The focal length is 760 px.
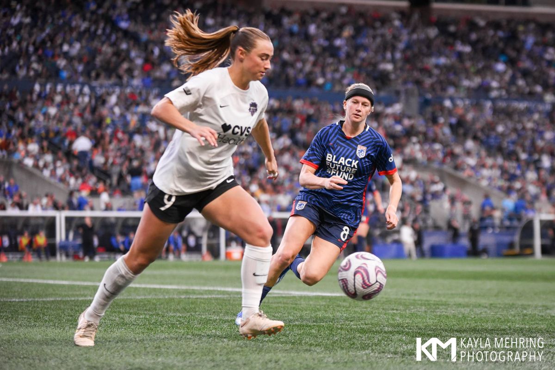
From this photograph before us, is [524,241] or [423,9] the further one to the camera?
[423,9]

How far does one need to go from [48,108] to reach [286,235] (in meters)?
22.2

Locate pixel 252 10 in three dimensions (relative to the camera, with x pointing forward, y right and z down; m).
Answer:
(38.69, -1.25, -8.82)

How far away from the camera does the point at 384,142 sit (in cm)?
705

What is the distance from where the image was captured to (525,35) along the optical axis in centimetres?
4466

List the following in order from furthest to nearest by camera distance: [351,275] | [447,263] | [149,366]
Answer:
[447,263] → [351,275] → [149,366]

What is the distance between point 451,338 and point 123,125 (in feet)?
77.7

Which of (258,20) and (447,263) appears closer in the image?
(447,263)

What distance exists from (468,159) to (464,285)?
22.1 m

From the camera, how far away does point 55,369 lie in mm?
4293

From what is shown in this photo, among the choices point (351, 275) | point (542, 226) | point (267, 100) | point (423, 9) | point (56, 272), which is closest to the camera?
point (267, 100)

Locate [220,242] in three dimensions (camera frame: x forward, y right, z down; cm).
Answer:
(2452, -183, 184)

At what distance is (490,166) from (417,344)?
1214 inches

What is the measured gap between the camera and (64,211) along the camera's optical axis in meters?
22.7

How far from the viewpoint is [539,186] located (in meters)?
33.7

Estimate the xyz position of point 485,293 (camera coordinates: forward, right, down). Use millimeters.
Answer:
(11461, 3116, 1629)

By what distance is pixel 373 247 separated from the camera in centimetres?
2564

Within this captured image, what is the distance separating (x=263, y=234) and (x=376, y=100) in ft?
99.5

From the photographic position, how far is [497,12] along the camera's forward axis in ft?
155

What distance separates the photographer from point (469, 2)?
1849 inches

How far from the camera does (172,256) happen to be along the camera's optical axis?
23.8m

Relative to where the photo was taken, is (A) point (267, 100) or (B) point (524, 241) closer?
(A) point (267, 100)

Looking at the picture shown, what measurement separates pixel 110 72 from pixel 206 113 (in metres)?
26.3
